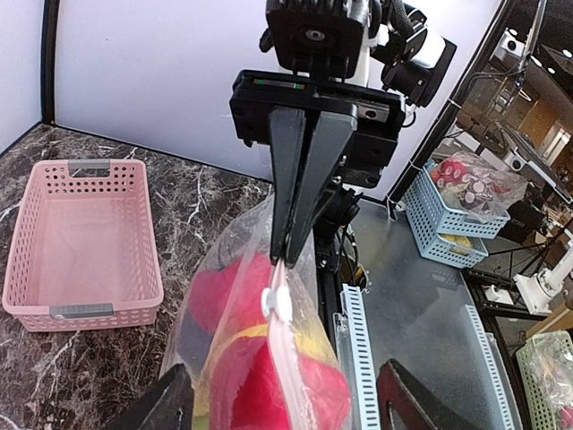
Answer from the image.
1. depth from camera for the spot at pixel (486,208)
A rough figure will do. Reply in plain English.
23 in from the camera.
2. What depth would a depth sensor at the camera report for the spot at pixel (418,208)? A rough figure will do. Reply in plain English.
Roughly 31 in from the viewpoint.
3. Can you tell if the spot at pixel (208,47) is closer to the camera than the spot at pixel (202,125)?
yes
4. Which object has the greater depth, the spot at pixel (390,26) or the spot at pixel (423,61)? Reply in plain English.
The spot at pixel (423,61) is the more distant one.
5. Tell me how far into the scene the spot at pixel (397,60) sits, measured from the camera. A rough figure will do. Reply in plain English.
The depth is 9 in.
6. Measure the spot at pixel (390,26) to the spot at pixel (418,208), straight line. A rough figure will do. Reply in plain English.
About 26 in, straight-line.
